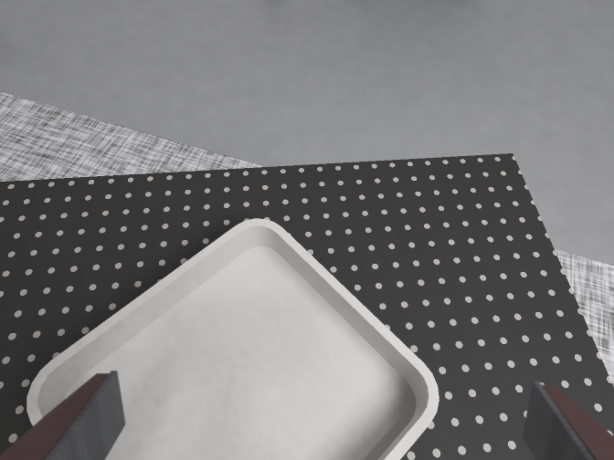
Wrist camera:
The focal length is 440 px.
Estimate depth: the tray at (250, 367). Use a full sentence.
=> In this image, the depth of the tray at (250, 367) is roughly 26.4 centimeters.
Given 300 centimeters, is the spot at (305, 46) nearer the camera than that? True or false?
=> True.
Tell me: the spot at (18, 435) or the spot at (478, 179), which is nearer the camera? Use a full sentence.
=> Out of the spot at (18, 435) and the spot at (478, 179), closest to the camera is the spot at (18, 435).
Is it the spot at (332, 85) or the spot at (142, 239) that's farther from the camera? Use a full sentence.
=> Comparing how far the spot at (332, 85) and the spot at (142, 239) are from the camera, the farther is the spot at (332, 85).
